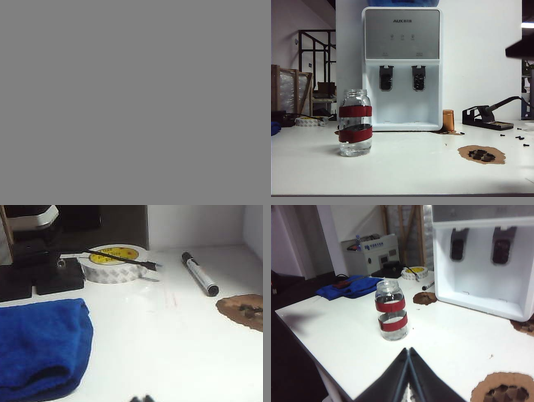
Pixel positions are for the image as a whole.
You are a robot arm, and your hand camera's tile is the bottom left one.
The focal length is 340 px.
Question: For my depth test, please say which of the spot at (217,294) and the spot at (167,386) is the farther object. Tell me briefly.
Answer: The spot at (217,294) is further.

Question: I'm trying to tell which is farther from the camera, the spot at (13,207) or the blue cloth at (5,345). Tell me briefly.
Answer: the spot at (13,207)

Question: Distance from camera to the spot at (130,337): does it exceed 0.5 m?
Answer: No.

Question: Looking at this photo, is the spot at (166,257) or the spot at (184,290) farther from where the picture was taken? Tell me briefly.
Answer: the spot at (166,257)

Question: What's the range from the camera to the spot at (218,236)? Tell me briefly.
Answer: 0.661 m.

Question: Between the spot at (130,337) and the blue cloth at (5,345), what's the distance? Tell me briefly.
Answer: About 0.141 m apart.

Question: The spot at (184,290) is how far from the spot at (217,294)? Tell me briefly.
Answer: The distance is about 0.049 m.

